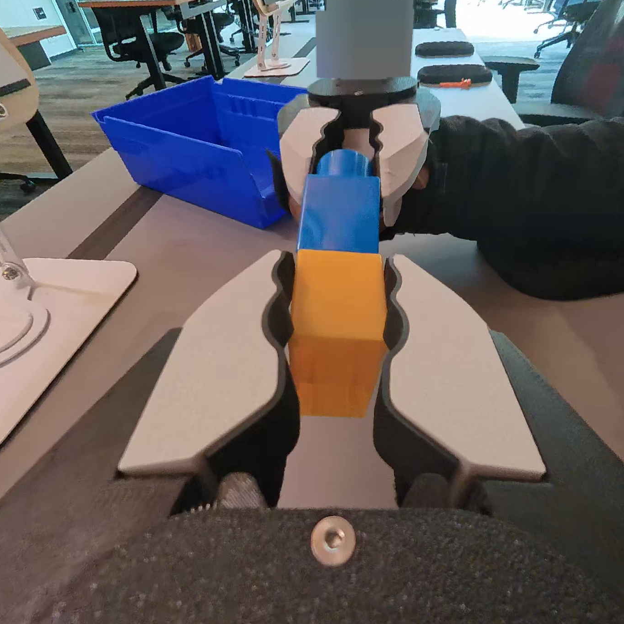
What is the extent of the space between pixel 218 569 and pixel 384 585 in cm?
2.1

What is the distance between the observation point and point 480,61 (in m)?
0.968

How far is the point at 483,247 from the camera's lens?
36.9 cm

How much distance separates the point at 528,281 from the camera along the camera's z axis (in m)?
0.323

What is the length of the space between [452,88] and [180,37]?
324.0cm

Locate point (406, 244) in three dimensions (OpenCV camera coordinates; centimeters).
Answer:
(11.1, -7.8, 40.1)

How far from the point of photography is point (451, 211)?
12.21 inches

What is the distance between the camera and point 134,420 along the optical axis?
73mm

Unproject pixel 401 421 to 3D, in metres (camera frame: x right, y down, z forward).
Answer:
(0.018, 0.020, 0.070)

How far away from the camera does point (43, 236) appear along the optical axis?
484 mm

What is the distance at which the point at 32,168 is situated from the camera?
2.470 metres

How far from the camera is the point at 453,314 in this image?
9.6 cm

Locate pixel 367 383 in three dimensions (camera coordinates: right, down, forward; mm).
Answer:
(21, 24, 129)

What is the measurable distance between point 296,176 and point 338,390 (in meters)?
0.100

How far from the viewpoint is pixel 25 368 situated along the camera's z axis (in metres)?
0.328
